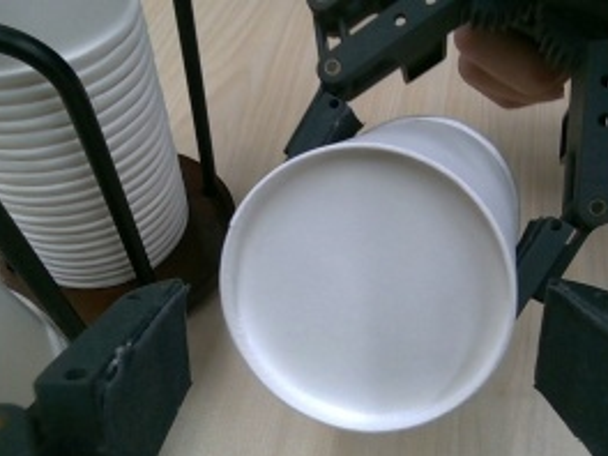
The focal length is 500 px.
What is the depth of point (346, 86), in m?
0.15
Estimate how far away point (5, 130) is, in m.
0.14
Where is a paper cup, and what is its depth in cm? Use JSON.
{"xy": [367, 259], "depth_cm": 9.9}
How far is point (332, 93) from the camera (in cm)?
14.9
